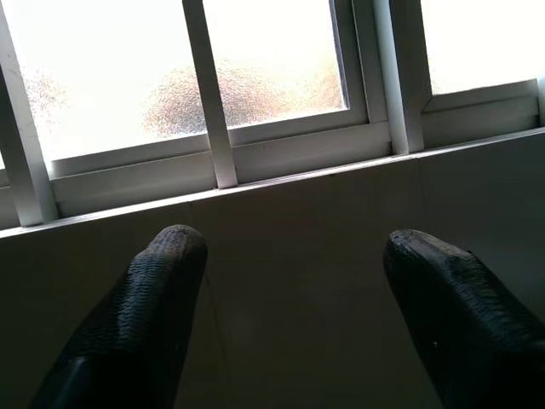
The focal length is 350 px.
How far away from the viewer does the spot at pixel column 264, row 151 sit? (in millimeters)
347 mm
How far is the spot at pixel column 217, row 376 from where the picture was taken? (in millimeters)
274 mm
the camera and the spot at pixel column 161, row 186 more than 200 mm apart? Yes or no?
Yes
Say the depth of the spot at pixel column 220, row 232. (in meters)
0.264 m
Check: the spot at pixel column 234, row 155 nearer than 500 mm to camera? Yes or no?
Yes
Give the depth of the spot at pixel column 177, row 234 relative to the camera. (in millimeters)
90 mm
